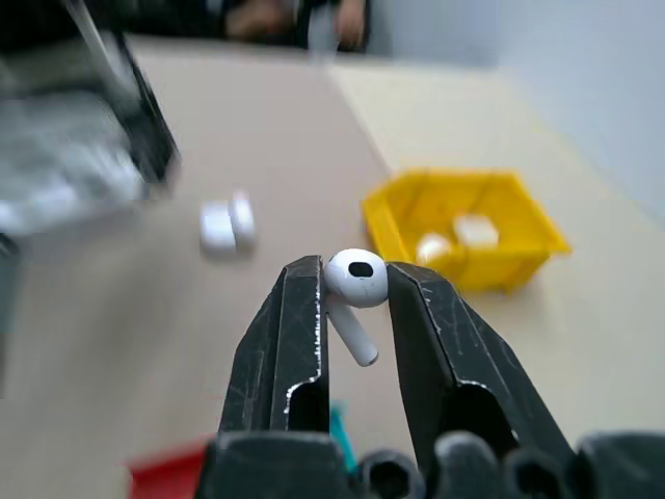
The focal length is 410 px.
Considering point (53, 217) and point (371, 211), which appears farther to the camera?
point (371, 211)

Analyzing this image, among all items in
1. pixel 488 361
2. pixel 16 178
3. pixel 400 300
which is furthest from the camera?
pixel 16 178

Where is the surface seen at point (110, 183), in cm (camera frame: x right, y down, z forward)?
(-7.3, -2.2, 13.7)

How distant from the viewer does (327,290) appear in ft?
0.325

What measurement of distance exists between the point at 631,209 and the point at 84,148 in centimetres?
68.4

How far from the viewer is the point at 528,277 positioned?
38.9 cm

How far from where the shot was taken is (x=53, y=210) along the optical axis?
135 millimetres

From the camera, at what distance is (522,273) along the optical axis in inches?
15.09

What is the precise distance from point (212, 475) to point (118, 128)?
13.0 centimetres

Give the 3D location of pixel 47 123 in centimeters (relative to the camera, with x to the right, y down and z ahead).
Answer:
(-9.1, -4.1, 13.2)

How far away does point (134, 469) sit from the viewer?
241 mm

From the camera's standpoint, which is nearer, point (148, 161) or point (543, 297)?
point (148, 161)

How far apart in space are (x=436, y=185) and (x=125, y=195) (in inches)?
12.85

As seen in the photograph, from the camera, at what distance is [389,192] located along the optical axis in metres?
0.402

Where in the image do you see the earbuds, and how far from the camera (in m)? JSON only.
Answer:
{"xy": [355, 281], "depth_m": 0.095}

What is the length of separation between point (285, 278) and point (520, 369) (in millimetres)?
44

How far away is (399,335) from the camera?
0.278 ft

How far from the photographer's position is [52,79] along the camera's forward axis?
0.129 metres
